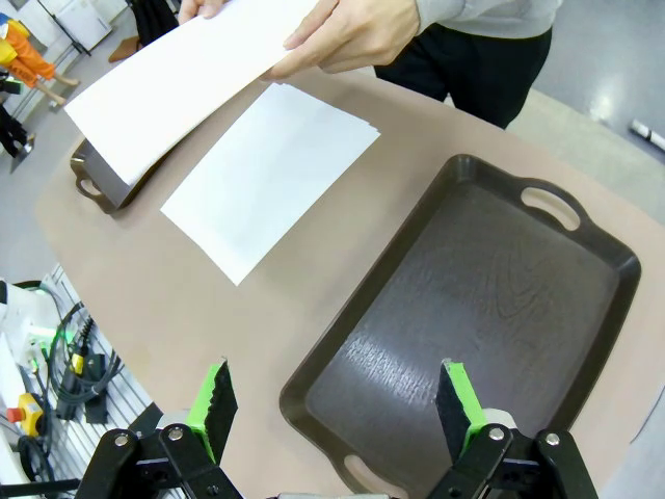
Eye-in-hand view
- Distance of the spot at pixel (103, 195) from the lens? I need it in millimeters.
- ~596 mm
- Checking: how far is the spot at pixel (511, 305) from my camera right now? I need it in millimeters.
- ~398 mm
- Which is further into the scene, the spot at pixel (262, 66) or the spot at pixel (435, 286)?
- the spot at pixel (435, 286)
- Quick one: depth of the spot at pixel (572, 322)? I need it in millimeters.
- ~372 mm
